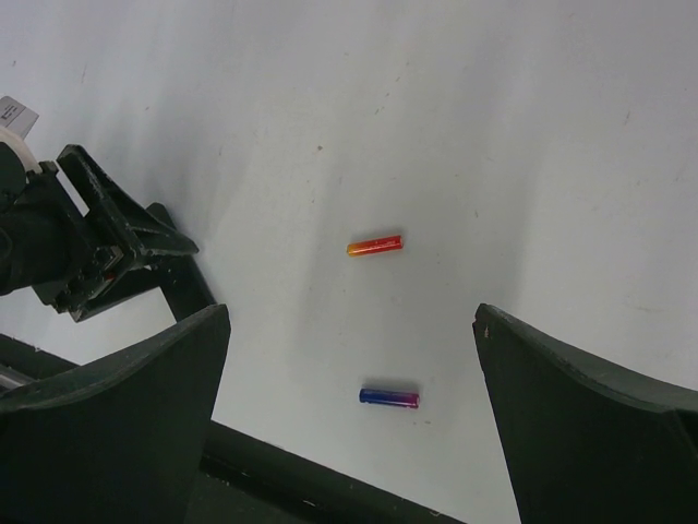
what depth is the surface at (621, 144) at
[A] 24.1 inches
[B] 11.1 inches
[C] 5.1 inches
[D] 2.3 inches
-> B
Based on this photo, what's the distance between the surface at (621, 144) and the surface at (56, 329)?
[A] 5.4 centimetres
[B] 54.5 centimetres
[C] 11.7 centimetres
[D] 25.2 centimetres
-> B
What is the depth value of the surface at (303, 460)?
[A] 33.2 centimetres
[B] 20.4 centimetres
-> A
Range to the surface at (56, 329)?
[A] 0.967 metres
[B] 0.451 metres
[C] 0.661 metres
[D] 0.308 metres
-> B
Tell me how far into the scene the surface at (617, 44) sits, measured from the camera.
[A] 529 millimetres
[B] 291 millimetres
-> B
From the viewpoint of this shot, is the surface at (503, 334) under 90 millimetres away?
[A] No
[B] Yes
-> A
